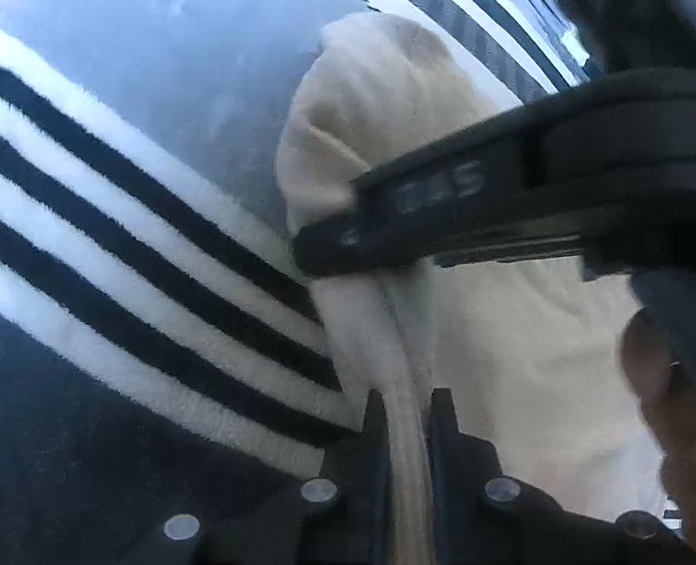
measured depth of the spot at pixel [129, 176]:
17 cm.
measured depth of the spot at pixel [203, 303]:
17 cm.
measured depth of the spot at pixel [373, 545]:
7 cm.
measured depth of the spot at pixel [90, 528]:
12 cm.
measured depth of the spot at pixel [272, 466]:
16 cm.
